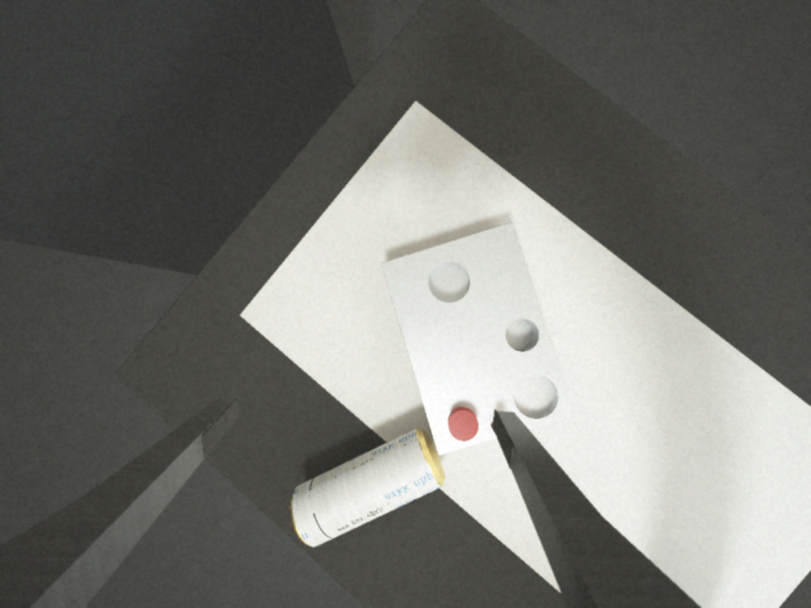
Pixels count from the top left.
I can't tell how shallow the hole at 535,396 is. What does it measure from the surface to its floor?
Approximately 1.2 cm
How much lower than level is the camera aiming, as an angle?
Approximately 86 degrees
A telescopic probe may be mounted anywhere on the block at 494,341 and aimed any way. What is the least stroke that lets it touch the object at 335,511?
Approximately 0.4 cm
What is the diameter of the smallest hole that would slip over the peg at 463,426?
Approximately 2.7 cm
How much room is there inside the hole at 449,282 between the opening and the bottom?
Approximately 1.9 cm
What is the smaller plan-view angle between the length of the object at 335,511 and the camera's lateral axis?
Approximately 26 degrees
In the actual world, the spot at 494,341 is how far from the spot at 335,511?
Approximately 20.0 cm
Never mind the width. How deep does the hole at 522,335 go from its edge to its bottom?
Approximately 2.6 cm
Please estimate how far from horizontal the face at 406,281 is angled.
Approximately 0 degrees
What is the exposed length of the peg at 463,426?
Approximately 1.3 cm
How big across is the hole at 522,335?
Approximately 3.0 cm
